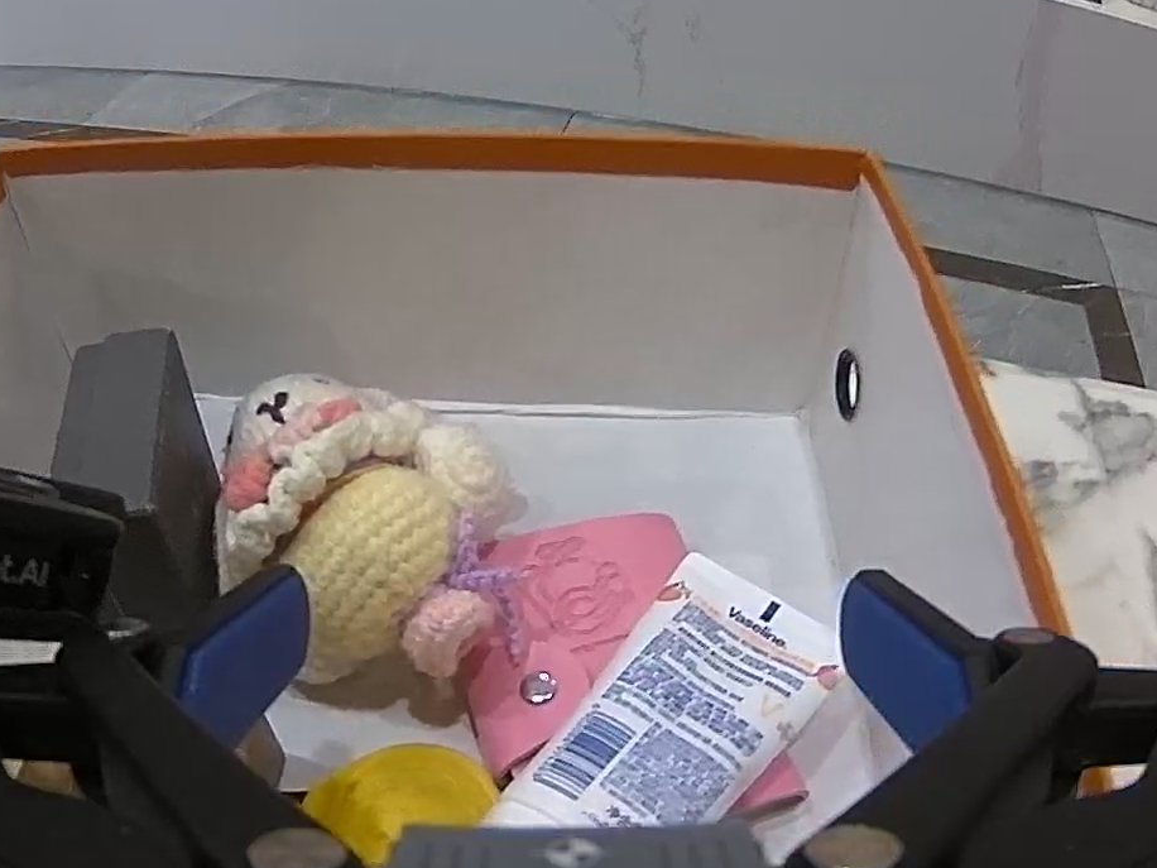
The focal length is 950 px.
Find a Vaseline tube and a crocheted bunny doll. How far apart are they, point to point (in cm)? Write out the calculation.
Vaseline tube: pixel (682, 703), depth ≈ 22.3 cm
Crocheted bunny doll: pixel (354, 514), depth ≈ 22.5 cm
Gap in the image plane ≈ 9.3 cm
Depth gap = 22.5 − 22.3 = 0.2 cm
Distance = √(gap in the image plane² + depth gap²) = √(9.3² + 0.2²) = 9.3 cm
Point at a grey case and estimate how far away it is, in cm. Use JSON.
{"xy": [138, 439], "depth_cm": 23.5}
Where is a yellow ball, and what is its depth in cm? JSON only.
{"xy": [398, 791], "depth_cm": 21.2}
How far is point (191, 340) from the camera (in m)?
0.327
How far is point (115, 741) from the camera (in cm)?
6.9
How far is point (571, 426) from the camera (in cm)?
34.4
